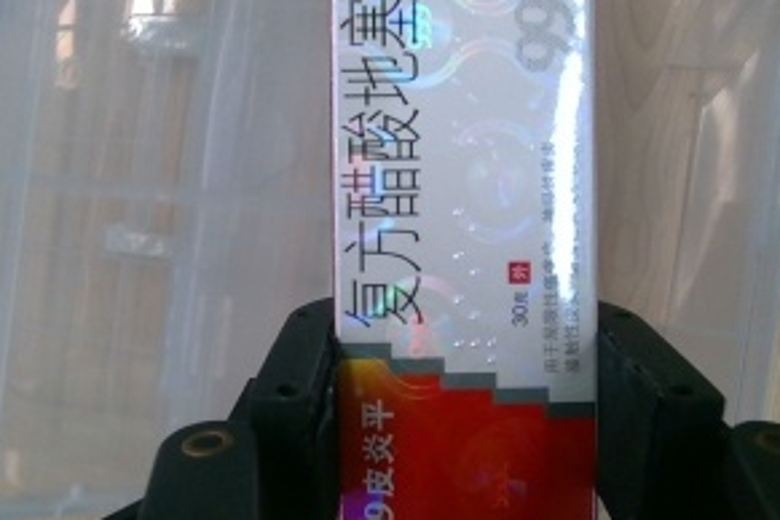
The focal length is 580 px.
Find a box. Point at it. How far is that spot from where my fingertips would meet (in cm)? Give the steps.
Where the fingertips would meet: at (449, 349), depth ≈ 11.4 cm
Box: at (465, 247), depth ≈ 9.1 cm
Ahead = object depth - fingertip depth = 9.1 - 11.4 = -2.3 cm
Right of the fingertips ≈ 0.1 cm
Down from the fingertips ≈ -1.7 cm
Straight-line distance = sqrt(ahead^2 + right^2 + down^2) = sqrt((-2.3)^2 + 0.1^2 + (-1.7)^2) = 2.9 cm
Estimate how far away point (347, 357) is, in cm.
9.2
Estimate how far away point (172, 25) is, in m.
0.32
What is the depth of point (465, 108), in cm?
9.1
